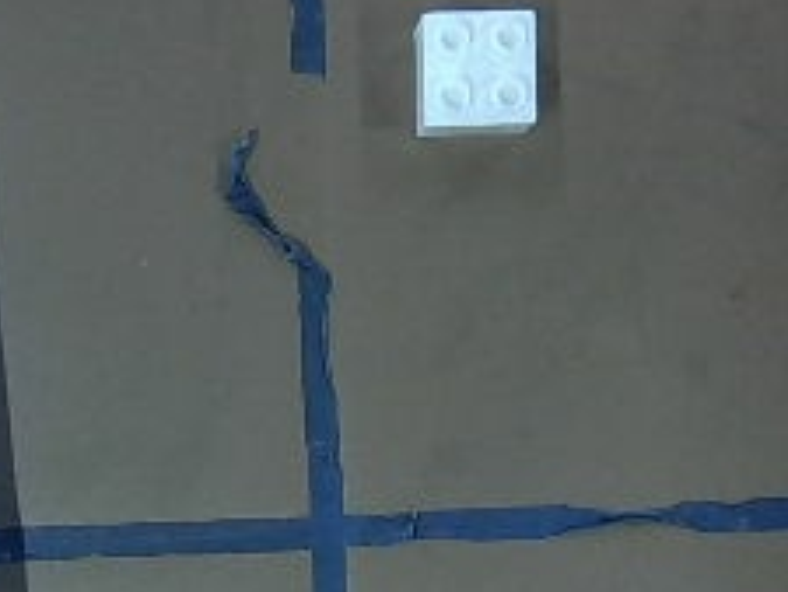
The width of the white block located at (478, 54) is 3 centimeters.
